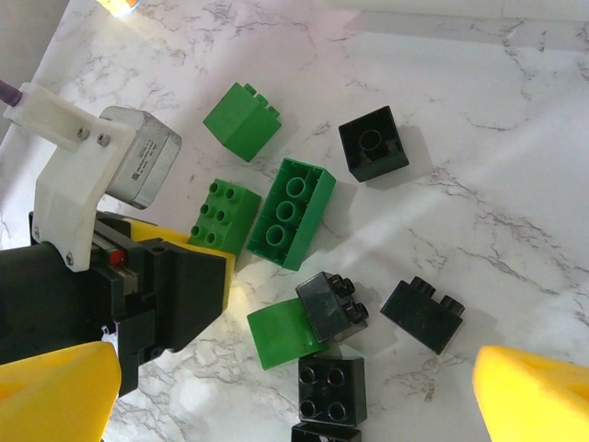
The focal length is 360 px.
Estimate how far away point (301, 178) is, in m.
0.228
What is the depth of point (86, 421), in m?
0.081
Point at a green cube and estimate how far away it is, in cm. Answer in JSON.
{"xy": [242, 120], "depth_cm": 24.4}
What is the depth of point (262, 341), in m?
0.198
